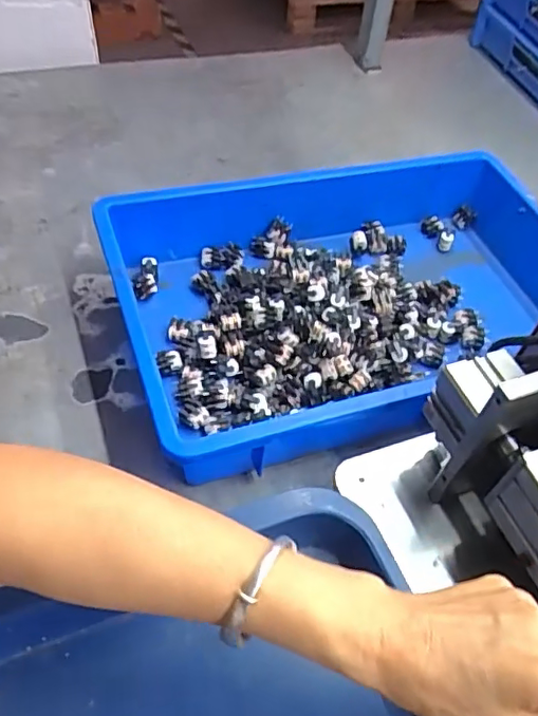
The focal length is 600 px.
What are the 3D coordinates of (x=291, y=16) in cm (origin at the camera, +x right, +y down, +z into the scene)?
(8.8, -126.5, 238.0)

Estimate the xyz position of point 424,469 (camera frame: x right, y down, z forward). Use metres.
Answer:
(0.121, 0.088, 0.452)

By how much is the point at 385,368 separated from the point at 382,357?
0.011m

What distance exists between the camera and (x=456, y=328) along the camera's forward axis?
0.574 metres

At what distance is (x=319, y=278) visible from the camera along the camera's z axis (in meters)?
0.579

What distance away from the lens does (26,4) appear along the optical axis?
858mm

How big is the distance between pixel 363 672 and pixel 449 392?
0.185m

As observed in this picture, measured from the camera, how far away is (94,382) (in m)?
0.529

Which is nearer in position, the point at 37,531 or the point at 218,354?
the point at 37,531

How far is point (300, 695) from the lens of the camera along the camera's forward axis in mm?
342

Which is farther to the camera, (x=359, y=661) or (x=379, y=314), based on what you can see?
(x=379, y=314)

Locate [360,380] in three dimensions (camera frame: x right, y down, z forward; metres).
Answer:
(0.079, 0.021, 0.508)

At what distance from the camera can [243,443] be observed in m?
0.408

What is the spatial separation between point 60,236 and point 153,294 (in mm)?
140

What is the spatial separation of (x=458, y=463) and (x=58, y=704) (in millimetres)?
287

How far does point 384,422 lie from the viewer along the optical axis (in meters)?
0.465

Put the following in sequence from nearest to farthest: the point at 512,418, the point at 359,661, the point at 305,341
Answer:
1. the point at 359,661
2. the point at 512,418
3. the point at 305,341

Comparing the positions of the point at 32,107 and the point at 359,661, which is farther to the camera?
the point at 32,107

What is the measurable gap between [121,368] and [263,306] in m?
0.140

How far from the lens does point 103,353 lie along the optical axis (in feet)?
1.799

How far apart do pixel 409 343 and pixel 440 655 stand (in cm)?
33.4

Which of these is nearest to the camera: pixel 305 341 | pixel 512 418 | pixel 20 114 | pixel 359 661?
pixel 359 661

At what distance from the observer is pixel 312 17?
2.422m
